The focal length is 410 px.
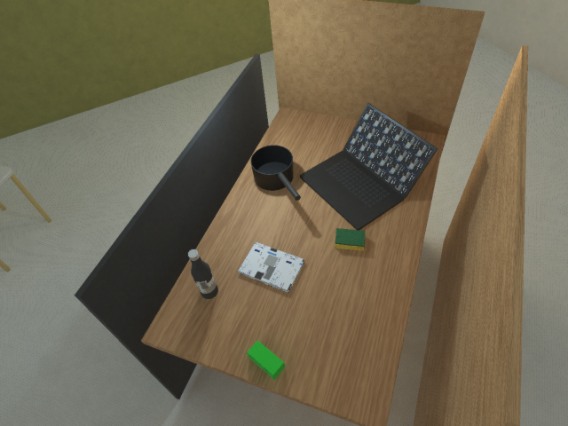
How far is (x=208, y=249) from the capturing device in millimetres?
1496

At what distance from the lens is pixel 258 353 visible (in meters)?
1.197

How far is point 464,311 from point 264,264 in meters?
0.662

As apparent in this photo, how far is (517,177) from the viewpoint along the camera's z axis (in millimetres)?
1048

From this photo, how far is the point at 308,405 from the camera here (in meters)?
1.153

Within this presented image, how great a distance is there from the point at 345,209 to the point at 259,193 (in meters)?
0.354

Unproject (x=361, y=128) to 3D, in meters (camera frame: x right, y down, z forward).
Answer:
(0.320, -0.349, 1.688)

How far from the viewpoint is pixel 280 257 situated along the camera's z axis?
1.433 metres

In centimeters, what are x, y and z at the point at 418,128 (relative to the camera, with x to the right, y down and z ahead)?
(59.5, -37.5, 181.4)

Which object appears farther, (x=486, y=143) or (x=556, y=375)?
(x=556, y=375)

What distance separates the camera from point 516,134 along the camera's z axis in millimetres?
1169

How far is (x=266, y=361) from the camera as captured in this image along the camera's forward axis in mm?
1181

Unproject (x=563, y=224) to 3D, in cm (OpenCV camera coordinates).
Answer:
(160.6, 6.9, 235.8)

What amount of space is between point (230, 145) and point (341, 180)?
507mm

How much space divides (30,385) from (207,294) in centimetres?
130.6

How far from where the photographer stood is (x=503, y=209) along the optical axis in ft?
3.626

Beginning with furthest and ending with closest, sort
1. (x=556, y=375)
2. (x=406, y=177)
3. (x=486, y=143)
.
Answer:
1. (x=556, y=375)
2. (x=486, y=143)
3. (x=406, y=177)

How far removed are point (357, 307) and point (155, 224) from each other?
0.720 meters

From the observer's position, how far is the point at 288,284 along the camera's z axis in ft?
4.476

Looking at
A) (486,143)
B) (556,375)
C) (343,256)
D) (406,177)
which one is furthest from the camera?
(556,375)

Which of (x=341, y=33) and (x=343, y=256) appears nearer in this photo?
(x=343, y=256)

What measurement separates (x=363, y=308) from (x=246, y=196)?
645 mm
